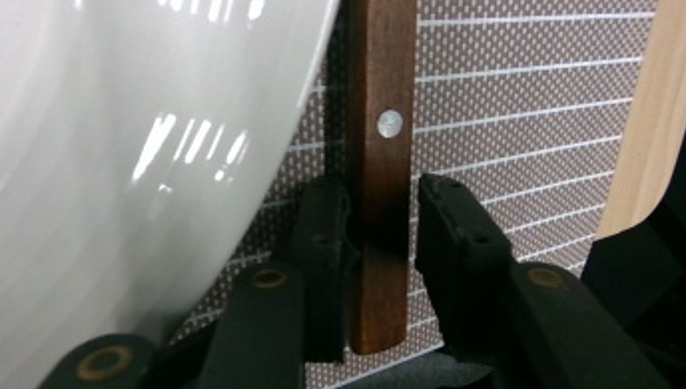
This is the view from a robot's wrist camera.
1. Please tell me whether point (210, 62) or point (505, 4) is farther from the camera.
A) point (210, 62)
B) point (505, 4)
B) point (505, 4)
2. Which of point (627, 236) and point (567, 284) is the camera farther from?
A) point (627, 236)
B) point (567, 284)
A) point (627, 236)
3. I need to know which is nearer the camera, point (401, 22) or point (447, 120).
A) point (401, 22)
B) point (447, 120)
A) point (401, 22)
